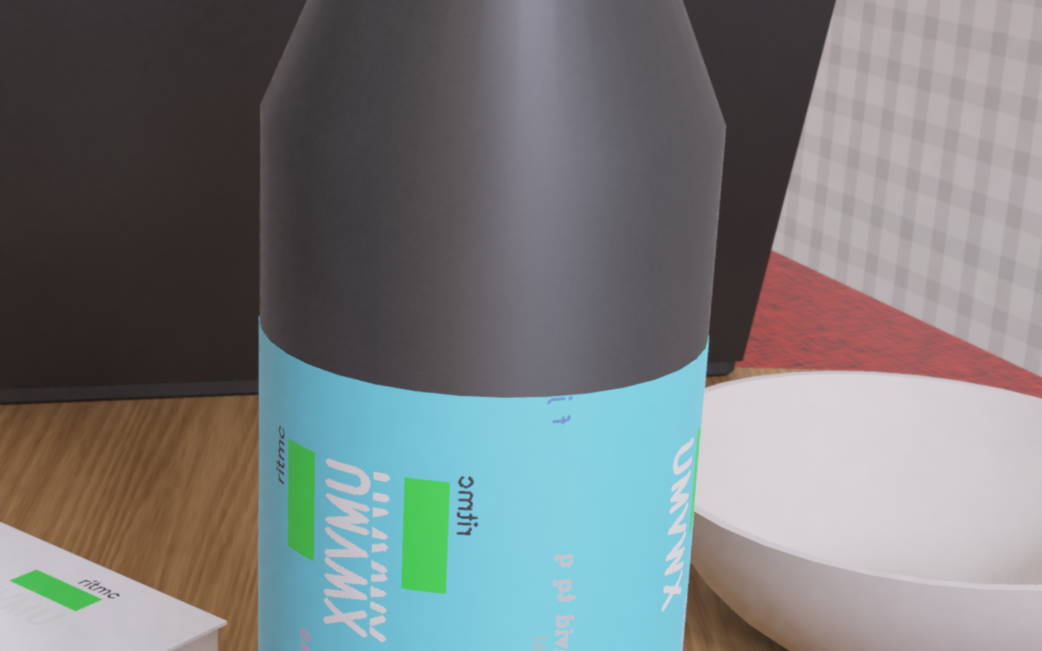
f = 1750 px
Prompt: Is the camera more than 17 cm away from the point at (271, 150)?
[A] No
[B] Yes
Response: B

Prompt: Compute the depth of the point at (873, 455) in camera coordinates.
[A] 33.0 cm
[B] 18.8 cm
[C] 57.9 cm
Response: C

Prompt: Depth difference? the point at (751, 518) vs. the point at (297, 198).
[A] 28.8 cm
[B] 5.0 cm
[C] 8.9 cm
[D] 16.0 cm
Response: A

Prompt: the depth at the point at (684, 408)?
[A] 42.6 cm
[B] 18.8 cm
[C] 28.3 cm
[D] 12.5 cm
Response: C

